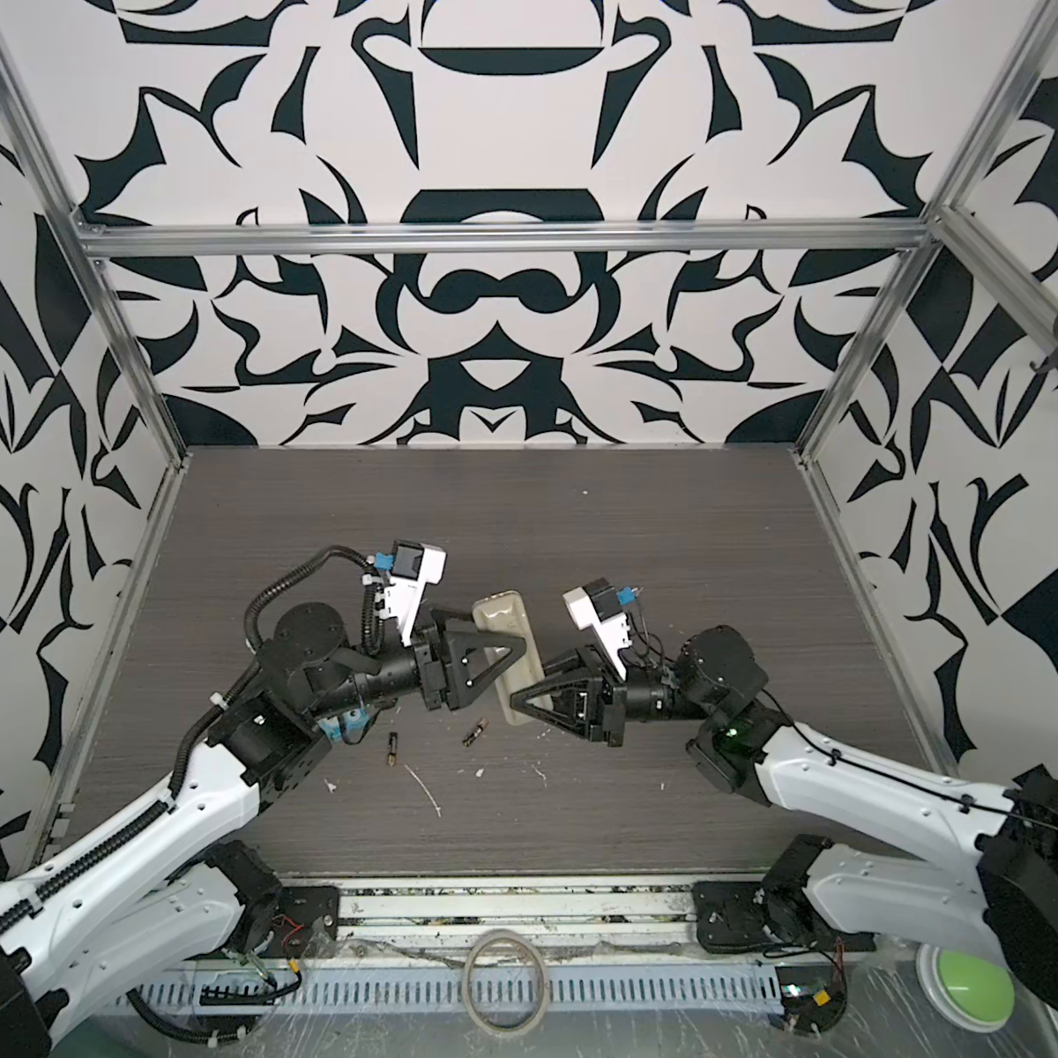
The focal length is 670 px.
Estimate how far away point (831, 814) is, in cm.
55.7
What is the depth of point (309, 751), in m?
0.560
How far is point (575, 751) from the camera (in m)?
0.884
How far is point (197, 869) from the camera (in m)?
0.637
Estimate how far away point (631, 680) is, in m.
0.643
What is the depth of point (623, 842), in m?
0.813
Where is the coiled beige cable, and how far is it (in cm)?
(505, 932), 76.8 cm
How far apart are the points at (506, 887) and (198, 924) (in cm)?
35.5
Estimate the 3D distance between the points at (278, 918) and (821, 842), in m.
0.585
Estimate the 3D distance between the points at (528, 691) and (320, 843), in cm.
37.6
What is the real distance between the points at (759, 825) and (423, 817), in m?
0.416
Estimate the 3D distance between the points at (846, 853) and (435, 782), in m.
0.459
